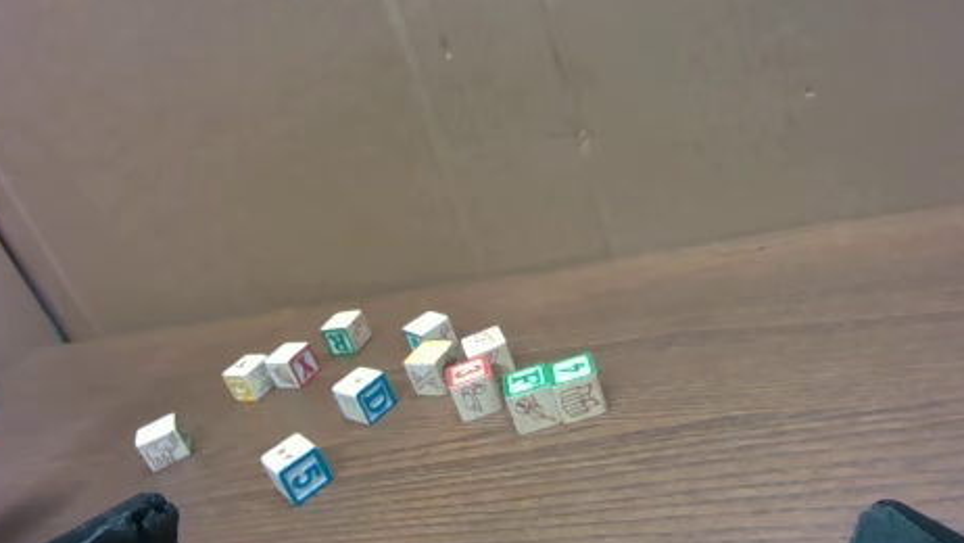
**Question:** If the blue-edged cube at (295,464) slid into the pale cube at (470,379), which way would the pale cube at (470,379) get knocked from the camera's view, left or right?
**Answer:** right

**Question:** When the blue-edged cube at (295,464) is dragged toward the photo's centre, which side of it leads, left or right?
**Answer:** right

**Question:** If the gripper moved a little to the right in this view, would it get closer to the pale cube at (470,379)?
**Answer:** no

